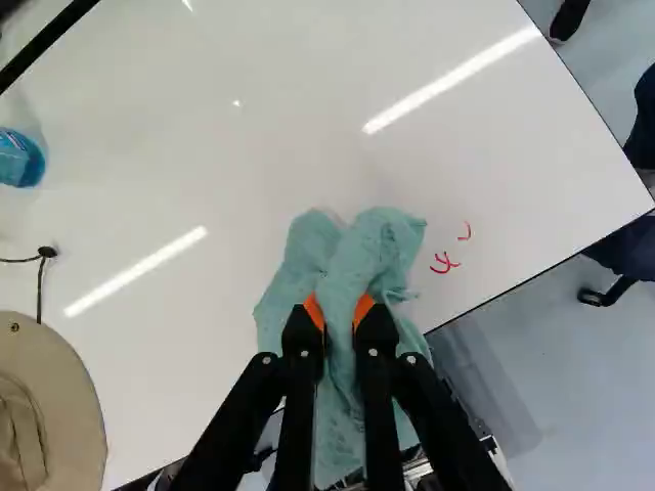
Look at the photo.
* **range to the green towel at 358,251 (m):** 0.148
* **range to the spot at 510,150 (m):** 0.252
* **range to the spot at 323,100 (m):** 0.278
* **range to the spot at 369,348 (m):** 0.127
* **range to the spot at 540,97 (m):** 0.249
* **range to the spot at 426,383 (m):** 0.110
